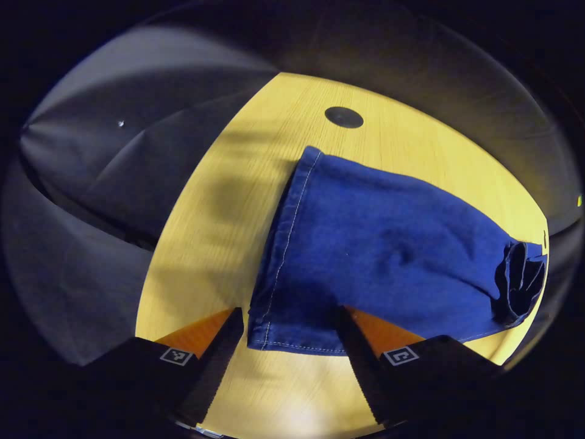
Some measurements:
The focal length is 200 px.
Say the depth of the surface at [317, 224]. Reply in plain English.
The z-distance from the camera to the surface at [317, 224] is 0.166 m.
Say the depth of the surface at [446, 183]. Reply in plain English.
The z-distance from the camera to the surface at [446, 183] is 0.202 m.
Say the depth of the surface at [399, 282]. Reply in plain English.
The z-distance from the camera to the surface at [399, 282] is 0.152 m.
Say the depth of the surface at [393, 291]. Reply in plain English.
The z-distance from the camera to the surface at [393, 291] is 0.148 m.
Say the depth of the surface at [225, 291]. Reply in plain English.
The z-distance from the camera to the surface at [225, 291] is 0.145 m.
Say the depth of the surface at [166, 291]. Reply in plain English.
The z-distance from the camera to the surface at [166, 291] is 0.140 m.
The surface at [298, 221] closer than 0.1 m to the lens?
no
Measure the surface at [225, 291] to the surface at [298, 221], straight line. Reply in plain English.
The straight-line distance between the surface at [225, 291] and the surface at [298, 221] is 0.092 m.
